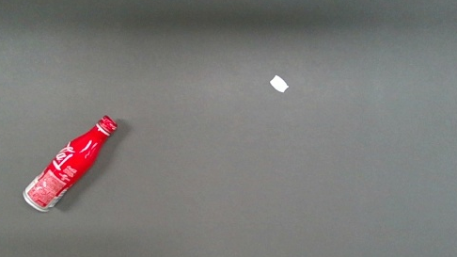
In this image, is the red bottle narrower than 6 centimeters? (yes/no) yes
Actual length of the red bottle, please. 17.9 centimeters
